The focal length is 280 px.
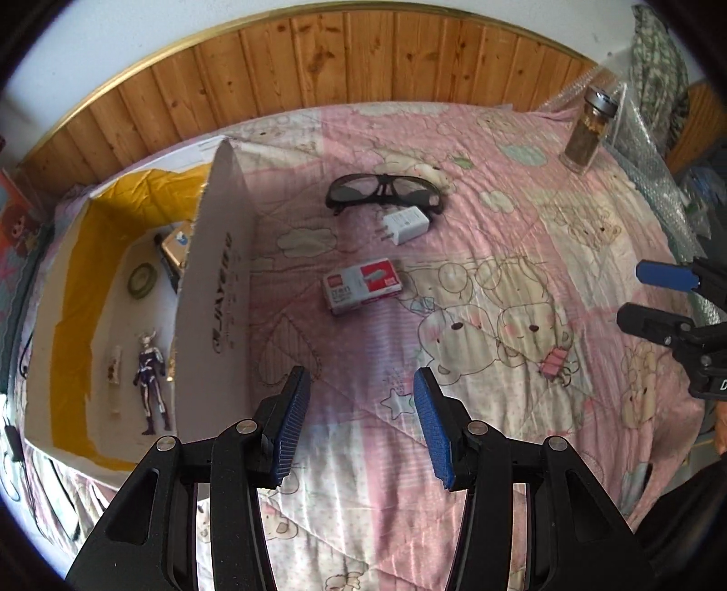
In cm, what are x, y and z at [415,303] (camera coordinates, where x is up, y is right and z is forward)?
(-0.2, 5.3, 26.4)

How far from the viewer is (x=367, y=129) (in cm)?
40.6

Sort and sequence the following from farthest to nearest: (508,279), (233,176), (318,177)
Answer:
(318,177) → (508,279) → (233,176)

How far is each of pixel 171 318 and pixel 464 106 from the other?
65.0 cm

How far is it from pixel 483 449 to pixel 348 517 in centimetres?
17.9

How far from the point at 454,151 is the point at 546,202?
0.538 ft

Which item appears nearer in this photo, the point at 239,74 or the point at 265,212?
the point at 265,212

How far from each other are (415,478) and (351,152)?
407mm

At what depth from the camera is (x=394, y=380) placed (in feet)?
0.76

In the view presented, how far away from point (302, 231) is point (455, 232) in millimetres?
175

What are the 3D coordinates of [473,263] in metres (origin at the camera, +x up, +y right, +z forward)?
(0.041, 0.122, 0.284)

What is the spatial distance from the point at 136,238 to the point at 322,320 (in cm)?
30.8

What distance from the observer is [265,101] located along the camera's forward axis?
1.388 feet

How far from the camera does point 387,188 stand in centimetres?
31.1

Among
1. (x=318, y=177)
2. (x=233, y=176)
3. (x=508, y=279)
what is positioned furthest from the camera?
(x=318, y=177)

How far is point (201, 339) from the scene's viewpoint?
0.500 ft

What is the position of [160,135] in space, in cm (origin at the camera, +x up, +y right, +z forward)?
(35.1, -42.2, 40.2)

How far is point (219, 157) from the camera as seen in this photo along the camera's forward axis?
0.20m

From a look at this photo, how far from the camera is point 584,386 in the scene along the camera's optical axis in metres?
0.21

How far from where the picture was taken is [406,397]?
0.736 feet

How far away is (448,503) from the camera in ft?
0.59

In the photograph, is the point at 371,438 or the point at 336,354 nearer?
the point at 371,438

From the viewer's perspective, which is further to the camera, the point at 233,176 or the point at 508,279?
the point at 508,279
